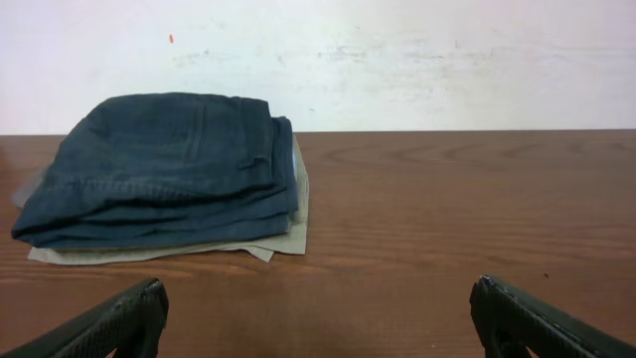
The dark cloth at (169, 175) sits 28.1 centimetres from the gripper's fingertips.
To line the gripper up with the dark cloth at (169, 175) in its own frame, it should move 15.4 centimetres to the left and 6.9 centimetres down.
